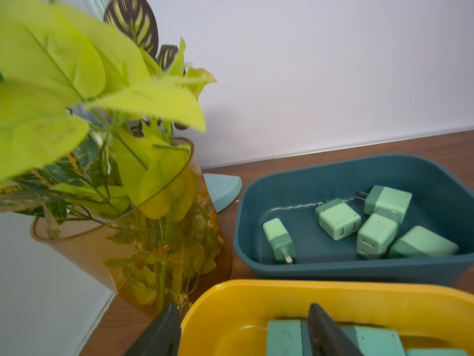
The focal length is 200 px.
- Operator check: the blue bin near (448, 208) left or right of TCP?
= right
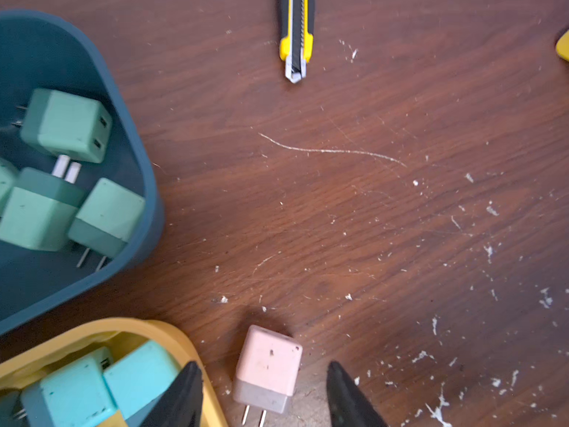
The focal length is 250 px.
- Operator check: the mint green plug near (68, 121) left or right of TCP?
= left
